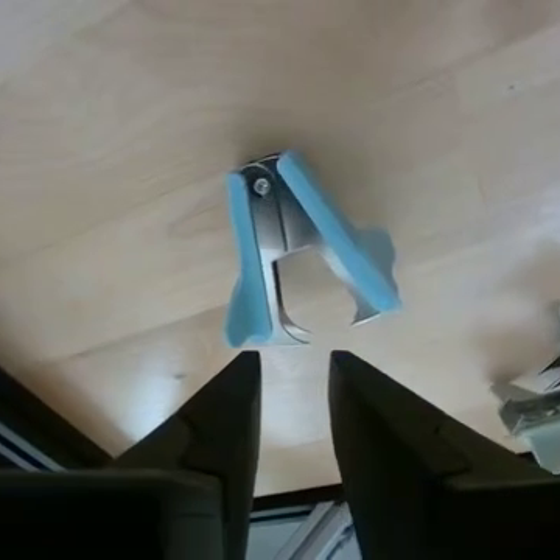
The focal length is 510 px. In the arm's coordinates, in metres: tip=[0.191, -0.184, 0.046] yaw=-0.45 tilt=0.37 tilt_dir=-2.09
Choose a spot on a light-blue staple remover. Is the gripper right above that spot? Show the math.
Light-blue staple remover: pixel (288, 220)
Spot straight below the gripper: (286, 274)
Offset right in the image: about -0.001 m
Offset up in the image: about 0.015 m
Image right, in the arm's axes = (cos(yaw), sin(yaw)) = (cos(-0.45), sin(-0.45)) = (0.900, -0.435)
Image up, in the arm's axes = (-sin(yaw), cos(yaw)) = (0.435, 0.900)
Move = offset right * image right + offset up * image up = -0.001 * (0.900, -0.435) + 0.015 * (0.435, 0.900) = (0.006, 0.014) m
Target = tip + move = (0.191, -0.184) + (0.006, 0.014) = (0.197, -0.170) m
Length of the move = sqrt(0.006^2 + 0.014^2) = 0.015 m
Lined up (within 0.02 m)? 0.015 < 0.02, so yes
